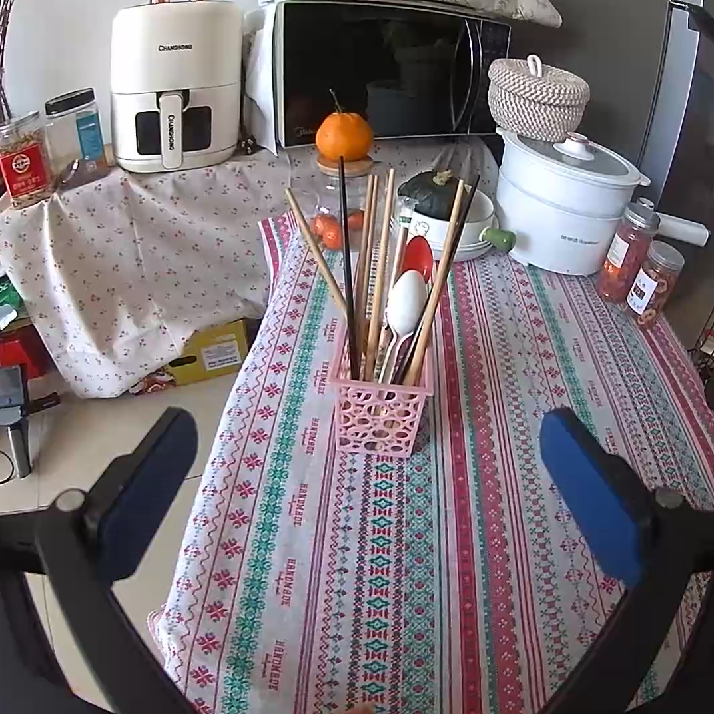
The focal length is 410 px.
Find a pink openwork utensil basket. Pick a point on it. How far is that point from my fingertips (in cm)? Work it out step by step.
Where the fingertips would meet: pixel (366, 403), depth ≈ 13.1 cm
Pink openwork utensil basket: pixel (375, 419), depth ≈ 31.7 cm
Ahead = object depth − fingertip depth = 31.7 − 13.1 = 18.6 cm
Right of the fingertips ≈ 0.8 cm
Down from the fingertips ≈ 6.4 cm
Distance = √(ahead² + right² + down²) = √(18.6² + 0.8² + 6.4²) = 19.7 cm
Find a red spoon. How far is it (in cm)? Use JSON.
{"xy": [416, 254], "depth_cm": 33.3}
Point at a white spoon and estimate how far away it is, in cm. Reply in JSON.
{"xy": [405, 306], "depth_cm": 32.0}
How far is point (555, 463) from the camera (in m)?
0.090
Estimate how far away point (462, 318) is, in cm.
50.3
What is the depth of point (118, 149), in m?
0.567
